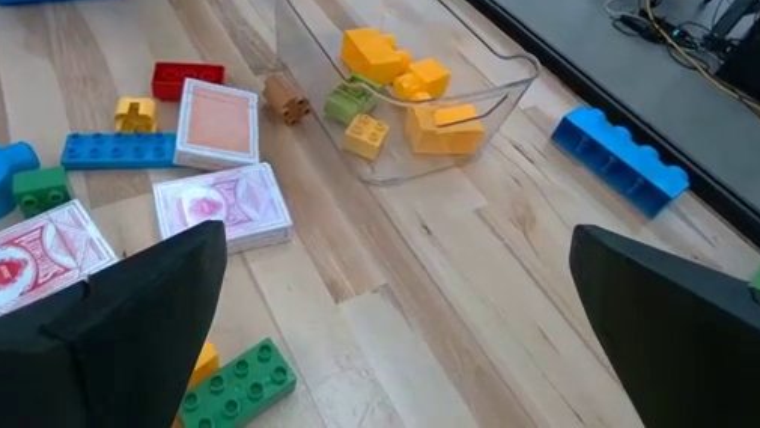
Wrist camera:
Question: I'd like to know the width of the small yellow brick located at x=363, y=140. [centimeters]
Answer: Something like 3 centimeters.

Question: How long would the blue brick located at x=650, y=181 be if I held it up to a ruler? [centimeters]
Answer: My estimate is 12 centimeters.

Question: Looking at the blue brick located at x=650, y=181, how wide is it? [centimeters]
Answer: Around 5 centimeters, I'd say.

